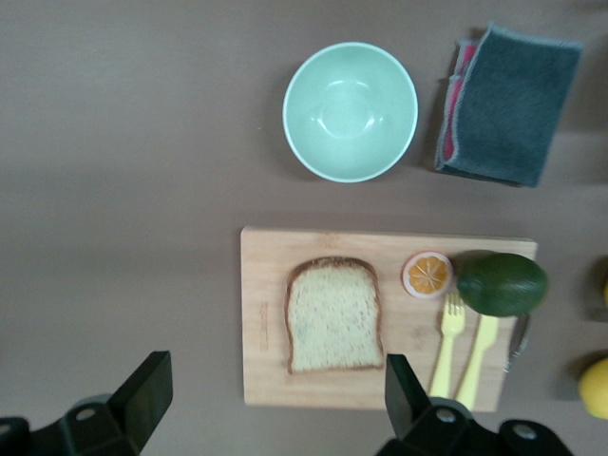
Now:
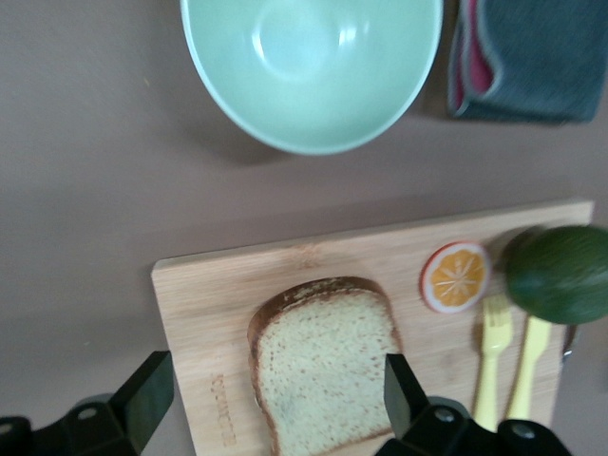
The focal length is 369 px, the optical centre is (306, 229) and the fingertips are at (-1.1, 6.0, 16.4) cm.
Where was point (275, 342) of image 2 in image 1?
[301, 287]
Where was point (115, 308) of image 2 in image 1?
[217, 248]
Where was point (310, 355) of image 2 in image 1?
[321, 300]
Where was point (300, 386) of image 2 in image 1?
[312, 319]
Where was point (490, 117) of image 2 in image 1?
[461, 174]
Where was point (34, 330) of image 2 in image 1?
[173, 252]
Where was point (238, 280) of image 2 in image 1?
[288, 246]
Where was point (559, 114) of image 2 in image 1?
[506, 179]
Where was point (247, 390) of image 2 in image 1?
[281, 317]
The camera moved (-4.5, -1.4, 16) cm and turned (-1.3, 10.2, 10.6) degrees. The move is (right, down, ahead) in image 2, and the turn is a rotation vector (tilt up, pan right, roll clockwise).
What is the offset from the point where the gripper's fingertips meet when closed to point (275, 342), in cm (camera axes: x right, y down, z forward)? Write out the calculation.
In image 1: (301, 287)
Lens distortion: small
Without the rotation = (301, 287) rotated by (1.3, -10.2, -10.6) degrees = (245, 285)
Parallax in y = 285 - 342 = -57 px
Pixels from centre = 285 - 229 = 56 px
Depth = (focal length × move down - pixels from centre × move ahead) / parallax = (369 × (-1.4) - 56 × 16) / (-57) = (-516.6 - 896) / (-57) = -1412.6 / (-57) = 24.8 cm
Right of the camera = (x - centre x) × depth / focal length = (275 - 306) × 24.8 / 369 = -2.1 cm
Down from the camera = (y - centre y) × depth / focal length = (342 - 229) × 24.8 / 369 = 7.6 cm
Offset = (right, down, depth) - fingertips = (-2.1, 7.6, 24.8) - (-1.1, 6.0, 16.4) = (-1.0, 1.6, 8.4) cm
Would the fingertips close on that exact spot? no
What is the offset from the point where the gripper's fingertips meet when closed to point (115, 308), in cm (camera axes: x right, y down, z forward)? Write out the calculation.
In image 1: (217, 248)
Lens distortion: small
Without the rotation = (217, 248) rotated by (1.3, -10.2, -10.6) degrees = (149, 264)
Parallax in y = 264 - 308 = -44 px
Pixels from centre = 264 - 229 = 35 px
Depth = (focal length × move down - pixels from centre × move ahead) / parallax = (369 × (-1.4) - 35 × 16) / (-44) = (-516.6 - 560) / (-44) = -1076.6 / (-44) = 24.5 cm
Right of the camera = (x - centre x) × depth / focal length = (115 - 306) × 24.5 / 369 = -12.7 cm
Down from the camera = (y - centre y) × depth / focal length = (308 - 229) × 24.5 / 369 = 5.2 cm
Offset = (right, down, depth) - fingertips = (-12.7, 5.2, 24.5) - (-1.1, 6.0, 16.4) = (-11.6, -0.8, 8.1) cm
Would the fingertips close on that exact spot? no
